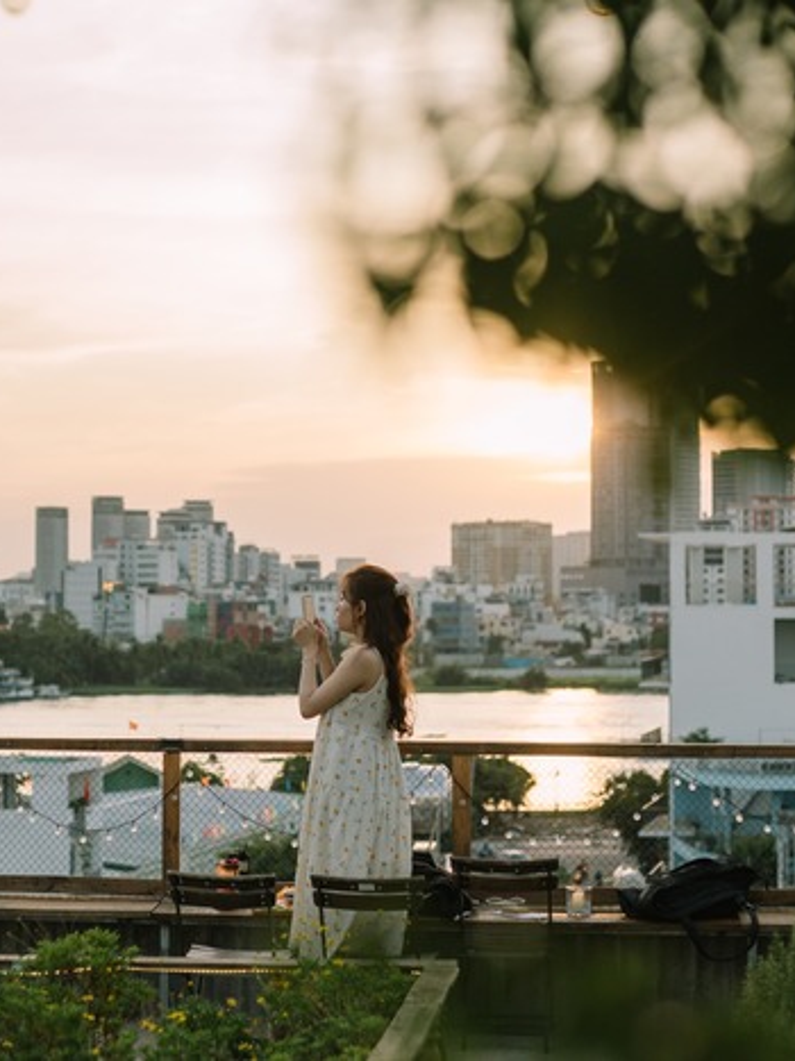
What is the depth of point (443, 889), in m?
6.742
